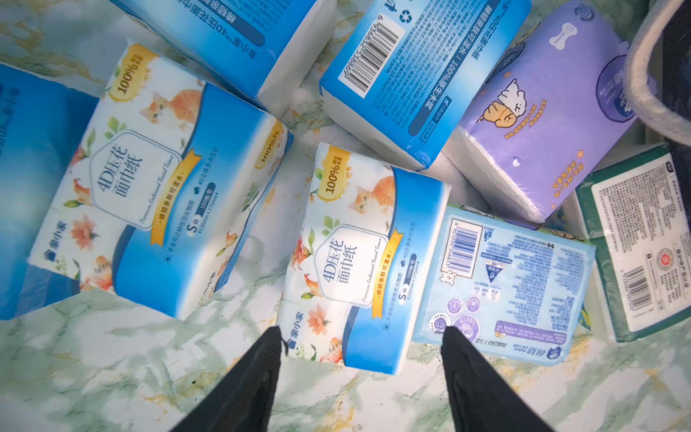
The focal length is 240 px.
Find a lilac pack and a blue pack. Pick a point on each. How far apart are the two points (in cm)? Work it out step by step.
Lilac pack: pixel (548, 114), depth ≈ 16.8 cm
Blue pack: pixel (409, 71), depth ≈ 15.3 cm
Gap in the image plane ≈ 10.2 cm
Depth gap = 16.8 - 15.3 = 1.5 cm
Distance = √(gap in the image plane² + depth gap²) = √(10.2² + 1.5²) = 10.3 cm
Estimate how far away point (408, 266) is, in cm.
15.7
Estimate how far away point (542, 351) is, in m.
0.19
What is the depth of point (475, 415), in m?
0.06
